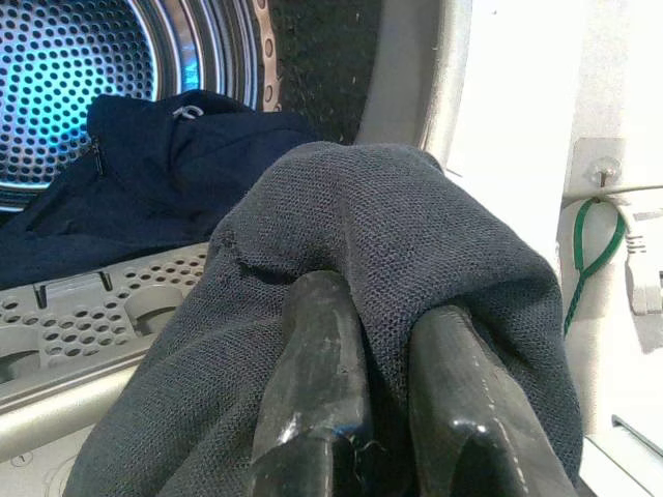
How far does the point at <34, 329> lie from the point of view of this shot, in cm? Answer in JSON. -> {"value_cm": 18.1}
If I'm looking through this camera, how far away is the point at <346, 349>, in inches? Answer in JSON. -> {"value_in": 2.5}
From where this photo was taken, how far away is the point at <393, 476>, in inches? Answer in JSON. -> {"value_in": 2.7}
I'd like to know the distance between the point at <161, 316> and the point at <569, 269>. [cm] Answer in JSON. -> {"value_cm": 36.3}
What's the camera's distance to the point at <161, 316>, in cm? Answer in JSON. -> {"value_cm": 21.1}
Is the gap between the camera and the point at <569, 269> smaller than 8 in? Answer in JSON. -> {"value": false}
